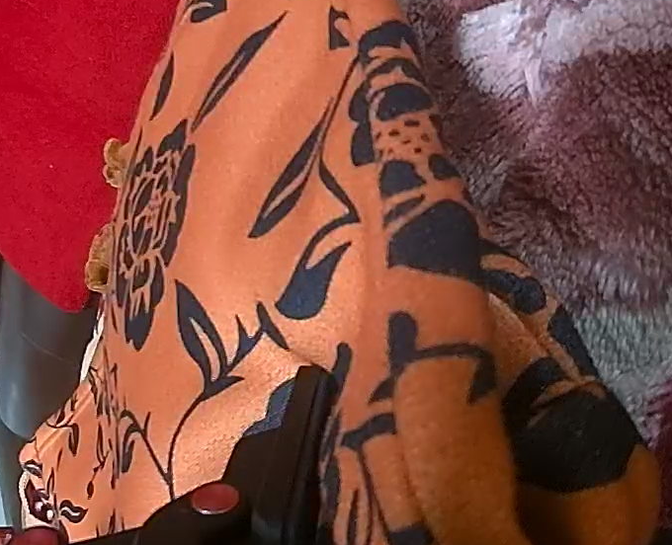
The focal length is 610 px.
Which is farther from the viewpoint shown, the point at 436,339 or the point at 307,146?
the point at 307,146

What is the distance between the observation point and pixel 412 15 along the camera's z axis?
150 mm

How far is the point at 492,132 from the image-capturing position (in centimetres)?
11.5

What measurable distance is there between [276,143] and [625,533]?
109mm

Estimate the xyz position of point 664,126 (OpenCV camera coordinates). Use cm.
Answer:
(5.0, -2.1, 8.0)

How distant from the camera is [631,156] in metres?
0.09

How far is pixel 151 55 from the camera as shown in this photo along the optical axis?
463mm

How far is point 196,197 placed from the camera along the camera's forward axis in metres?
0.17

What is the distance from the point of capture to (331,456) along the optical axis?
0.09 metres

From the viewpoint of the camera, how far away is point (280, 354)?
121 mm

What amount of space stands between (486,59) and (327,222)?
0.05m

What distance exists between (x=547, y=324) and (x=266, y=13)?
0.382ft

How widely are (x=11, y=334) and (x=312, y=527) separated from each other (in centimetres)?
80.2

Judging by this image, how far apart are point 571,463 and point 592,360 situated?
2.5cm

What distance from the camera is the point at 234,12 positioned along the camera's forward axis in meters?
0.17

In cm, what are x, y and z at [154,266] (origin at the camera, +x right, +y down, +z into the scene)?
(-5.6, -0.1, 18.2)

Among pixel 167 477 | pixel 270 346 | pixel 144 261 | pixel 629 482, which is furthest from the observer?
pixel 144 261

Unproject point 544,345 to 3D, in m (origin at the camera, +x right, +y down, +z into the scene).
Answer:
(0.030, 0.011, 0.083)

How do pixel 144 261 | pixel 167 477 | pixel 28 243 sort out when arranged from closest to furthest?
1. pixel 167 477
2. pixel 144 261
3. pixel 28 243

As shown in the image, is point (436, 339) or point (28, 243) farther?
point (28, 243)

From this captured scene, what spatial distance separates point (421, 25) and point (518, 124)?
52 millimetres

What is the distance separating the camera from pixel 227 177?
0.15 metres

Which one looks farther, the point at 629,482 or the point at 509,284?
the point at 509,284
